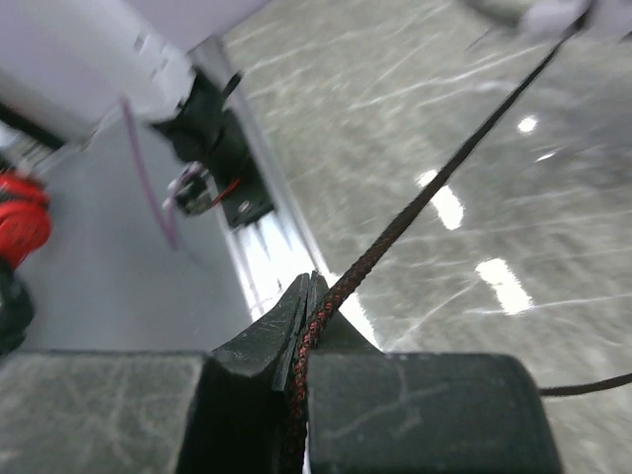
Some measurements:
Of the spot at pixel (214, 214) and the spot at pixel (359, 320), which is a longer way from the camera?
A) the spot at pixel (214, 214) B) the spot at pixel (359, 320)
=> A
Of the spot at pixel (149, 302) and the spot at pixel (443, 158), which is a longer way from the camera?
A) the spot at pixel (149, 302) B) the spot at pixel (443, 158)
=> A
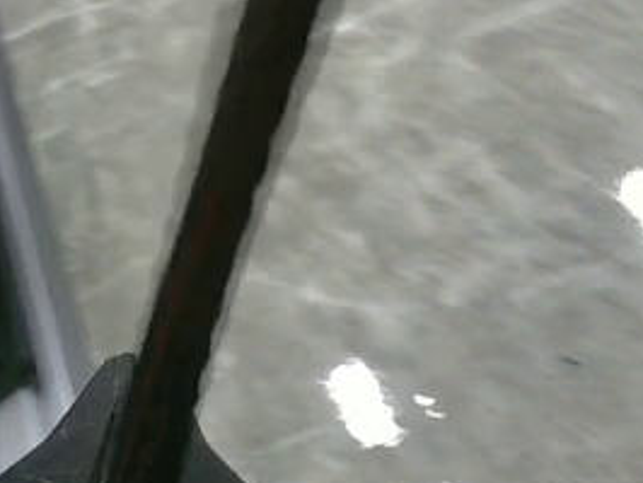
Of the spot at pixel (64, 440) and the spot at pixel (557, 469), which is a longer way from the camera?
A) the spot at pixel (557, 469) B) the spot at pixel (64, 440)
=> A
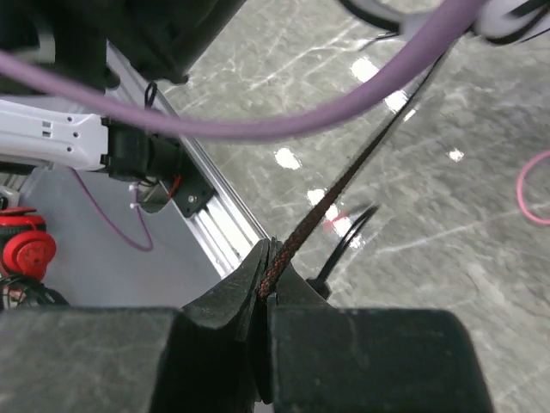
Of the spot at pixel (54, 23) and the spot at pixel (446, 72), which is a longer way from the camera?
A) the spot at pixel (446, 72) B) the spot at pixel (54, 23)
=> A
